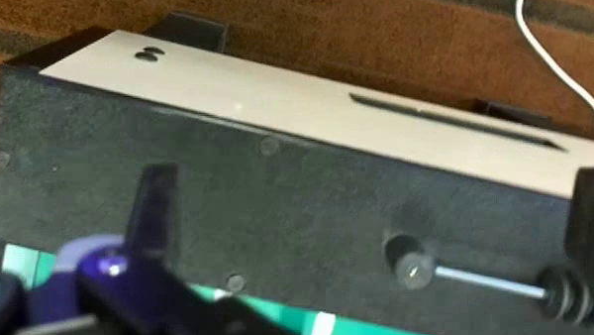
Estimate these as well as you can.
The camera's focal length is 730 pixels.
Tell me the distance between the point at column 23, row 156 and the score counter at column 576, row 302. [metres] 0.368 metres.
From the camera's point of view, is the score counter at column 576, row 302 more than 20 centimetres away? Yes.
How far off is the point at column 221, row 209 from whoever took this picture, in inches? 18.8 inches.
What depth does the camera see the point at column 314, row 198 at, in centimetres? 48.1 centimetres.
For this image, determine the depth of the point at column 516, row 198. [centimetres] 49.1 centimetres.
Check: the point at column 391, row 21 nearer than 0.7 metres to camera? No.
